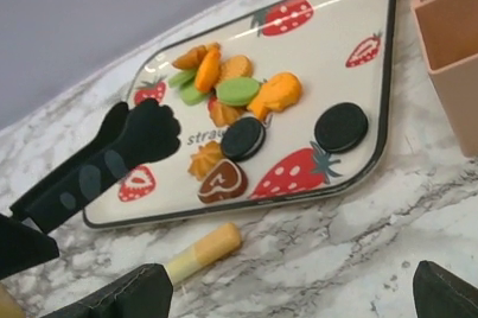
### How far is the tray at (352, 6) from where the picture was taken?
around 46.7 cm

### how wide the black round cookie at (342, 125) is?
around 4.5 cm

